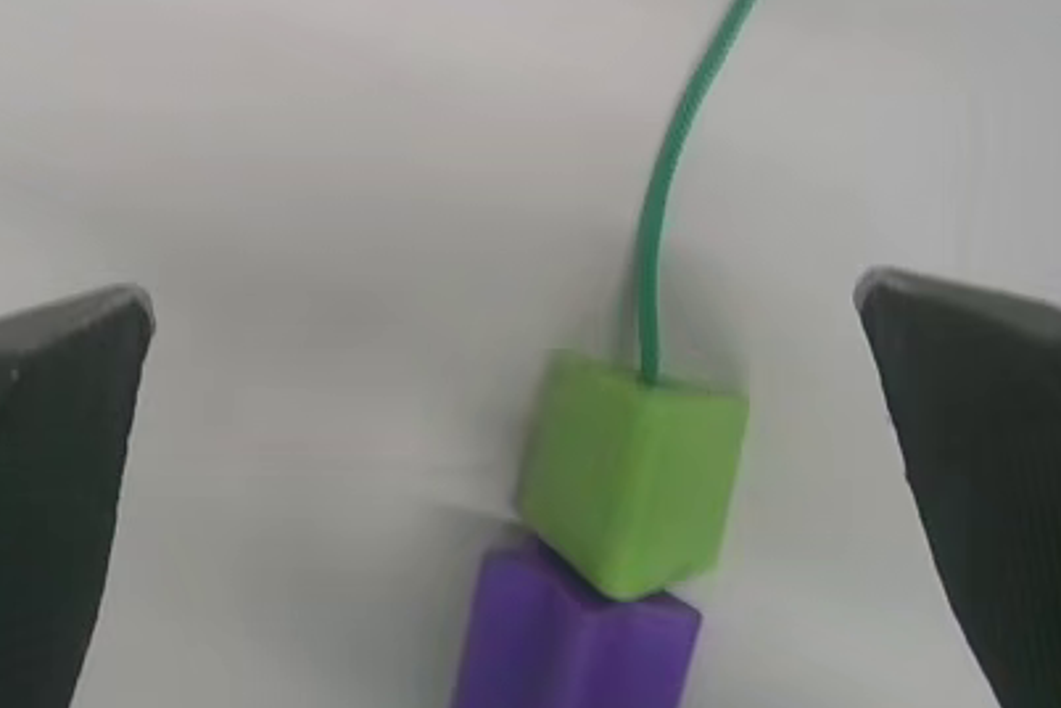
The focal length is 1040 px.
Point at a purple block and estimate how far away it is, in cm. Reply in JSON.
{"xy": [574, 677], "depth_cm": 13.9}
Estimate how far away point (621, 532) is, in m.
0.139
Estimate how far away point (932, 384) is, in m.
0.089
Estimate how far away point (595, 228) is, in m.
0.162
